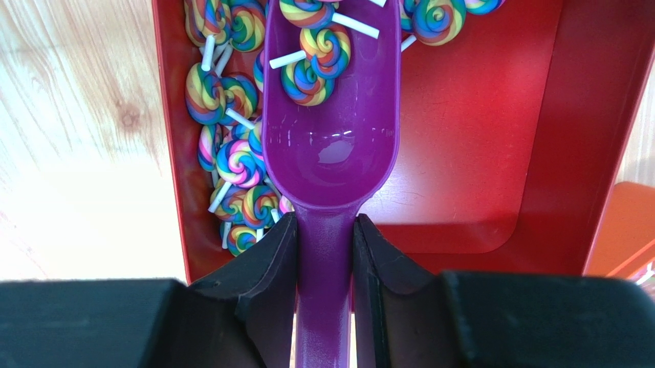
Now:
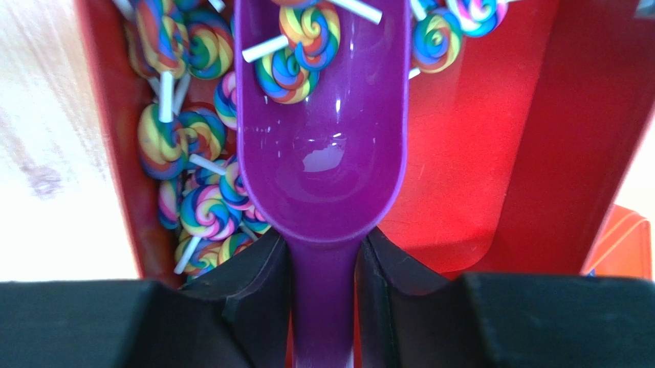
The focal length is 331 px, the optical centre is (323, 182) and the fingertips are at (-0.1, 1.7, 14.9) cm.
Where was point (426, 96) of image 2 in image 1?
[436, 72]
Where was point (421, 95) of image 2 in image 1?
[431, 70]
